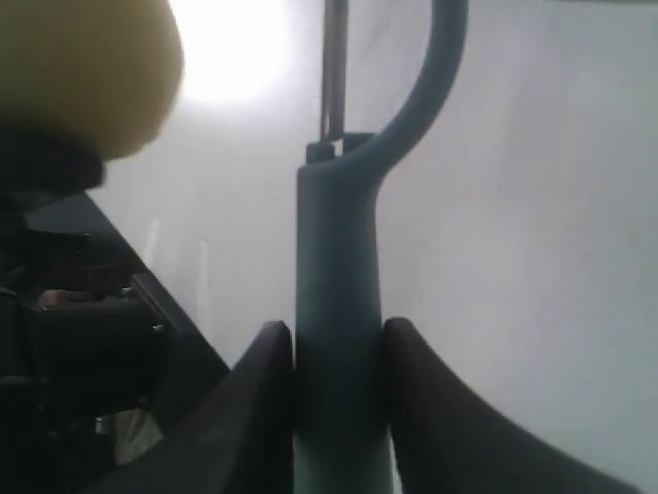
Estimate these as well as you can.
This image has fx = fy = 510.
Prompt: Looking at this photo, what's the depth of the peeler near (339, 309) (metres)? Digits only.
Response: 0.105

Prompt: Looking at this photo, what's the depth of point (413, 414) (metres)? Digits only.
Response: 0.078

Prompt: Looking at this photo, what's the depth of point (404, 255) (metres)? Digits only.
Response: 0.257

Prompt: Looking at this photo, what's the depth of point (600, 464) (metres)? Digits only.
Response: 0.184

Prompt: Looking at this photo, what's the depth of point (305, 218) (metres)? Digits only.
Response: 0.110

